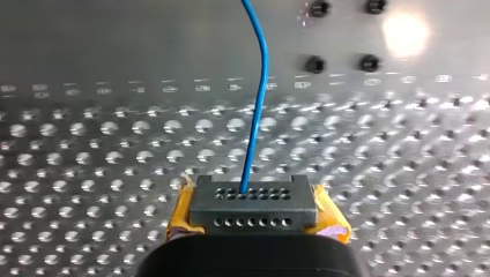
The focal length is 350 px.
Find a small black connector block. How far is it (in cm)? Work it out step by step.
Location: (274, 210)
Edge pixels: (191, 204), (314, 204)
Span in the image = 314 − 191 = 123 px
Real span ≈ 4.1 cm
Distance from the camera = focal length × real span / span in the image = 350 × 4.1 / 123 = 11.7 cm
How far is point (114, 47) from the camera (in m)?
0.203
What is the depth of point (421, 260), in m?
0.245
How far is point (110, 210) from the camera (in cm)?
24.2
